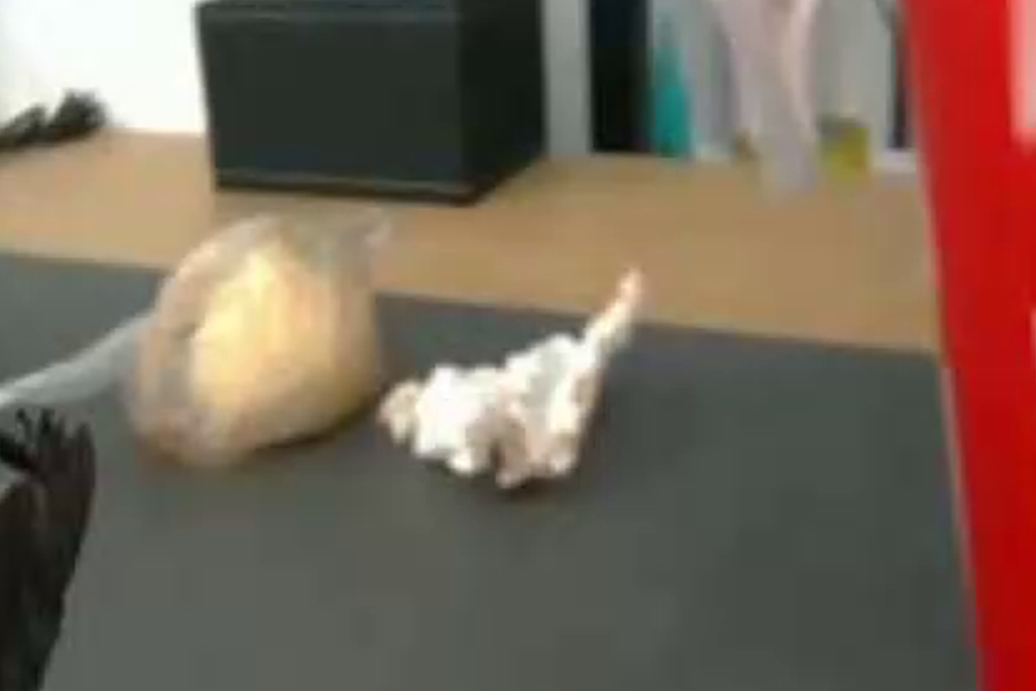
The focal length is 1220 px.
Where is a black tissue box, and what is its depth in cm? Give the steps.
Location: (409, 88)
Edge pixels: (205, 93), (543, 82)
Apparent size = sqrt((543 - 205)^2 + (93 - 82)^2) = 338 px
True size ≈ 22.8 cm
Depth = focal length * true size / apparent size = 1220 * 22.8 / 338 = 82.3 cm
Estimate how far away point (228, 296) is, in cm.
49.3
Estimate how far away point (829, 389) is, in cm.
50.6
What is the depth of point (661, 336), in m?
0.558
